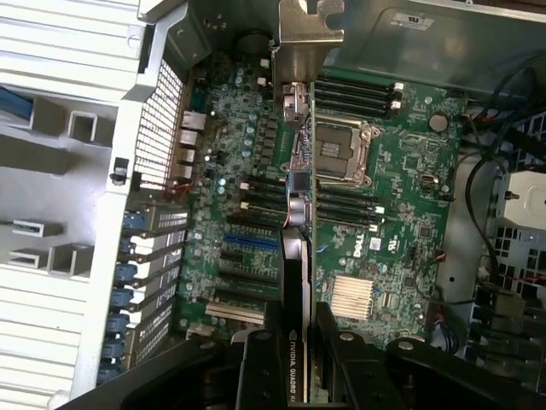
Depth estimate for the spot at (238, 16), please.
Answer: 12.1 inches or so.
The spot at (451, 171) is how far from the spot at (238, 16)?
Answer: roughly 10.9 inches
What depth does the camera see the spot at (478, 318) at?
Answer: Estimated at 12.8 inches.
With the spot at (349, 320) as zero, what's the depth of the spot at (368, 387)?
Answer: -11.6 inches.
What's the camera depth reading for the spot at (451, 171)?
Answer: That's 14.7 inches.
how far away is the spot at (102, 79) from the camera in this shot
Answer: Maybe 15.7 inches.
